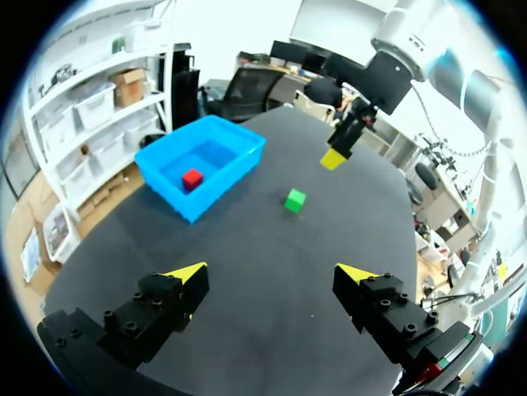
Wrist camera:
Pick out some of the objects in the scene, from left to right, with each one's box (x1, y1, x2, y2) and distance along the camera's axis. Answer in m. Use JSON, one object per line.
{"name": "clear plastic storage box", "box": [118, 110, 159, 150], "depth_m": 1.078}
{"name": "blue plastic bin", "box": [135, 116, 266, 224], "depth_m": 0.408}
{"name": "red cube", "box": [182, 169, 203, 192], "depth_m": 0.291}
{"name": "black office chair", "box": [200, 68, 284, 122], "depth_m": 1.162}
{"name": "green cube", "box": [284, 189, 306, 213], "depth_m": 0.330}
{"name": "white chair", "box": [293, 90, 339, 126], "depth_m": 1.525}
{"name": "black computer monitor", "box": [302, 52, 326, 74], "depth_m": 2.038}

